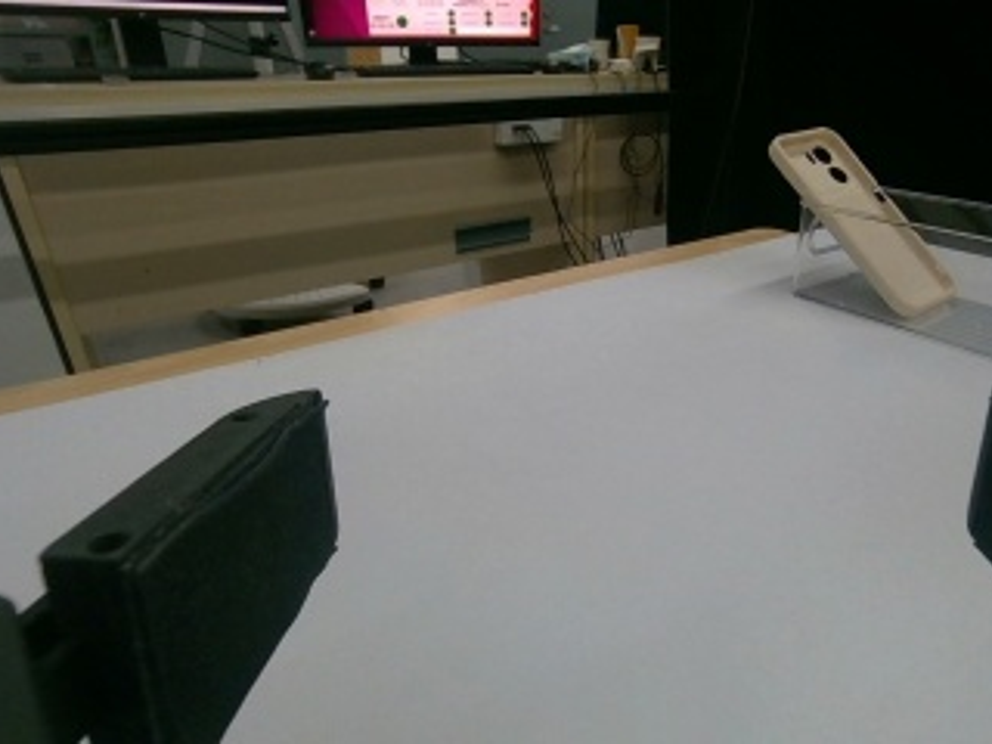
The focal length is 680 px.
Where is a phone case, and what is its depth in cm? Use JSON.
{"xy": [813, 159], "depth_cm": 53.1}
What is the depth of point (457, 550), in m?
0.259
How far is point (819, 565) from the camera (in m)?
0.249
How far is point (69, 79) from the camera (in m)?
1.222
